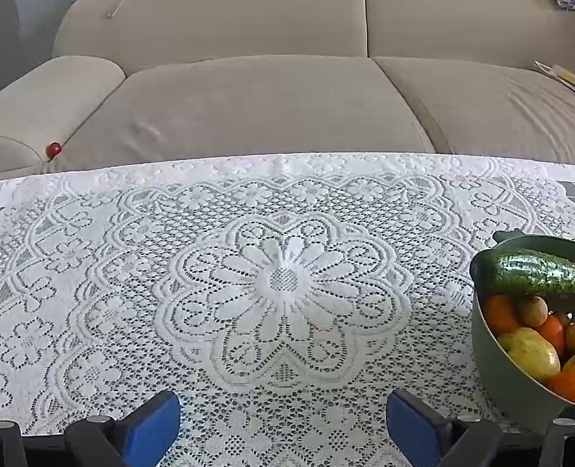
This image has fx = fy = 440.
nearer of the spot at <56, 379> and the spot at <315, 176>: spot at <56, 379>
depth reading for the spot at <152, 45> (inches): 48.0
farther of the spot at <542, 410> and the spot at <5, 42>: spot at <5, 42>
the spot at <437, 304> depth (inches): 16.2
the spot at <87, 19> distance to camera (inches): 46.5
the spot at <56, 379> → the spot at <152, 45> length (inches): 45.1
